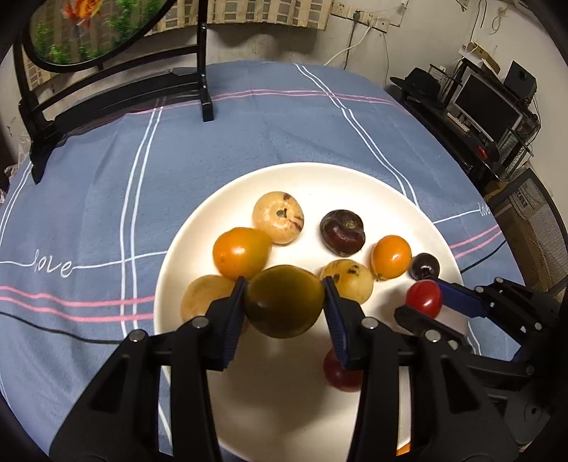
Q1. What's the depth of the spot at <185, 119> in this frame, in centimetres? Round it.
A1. 28 cm from the camera.

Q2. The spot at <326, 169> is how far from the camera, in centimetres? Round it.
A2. 20 cm or so.

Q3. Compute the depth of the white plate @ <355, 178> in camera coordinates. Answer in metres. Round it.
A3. 0.20 m or so.

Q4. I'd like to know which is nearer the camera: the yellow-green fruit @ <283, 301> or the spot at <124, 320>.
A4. The yellow-green fruit @ <283, 301>, by the look of it.

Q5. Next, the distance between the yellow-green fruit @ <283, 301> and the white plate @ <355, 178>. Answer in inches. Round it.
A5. Somewhere around 6 in.

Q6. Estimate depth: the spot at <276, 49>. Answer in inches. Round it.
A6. 29 in from the camera.

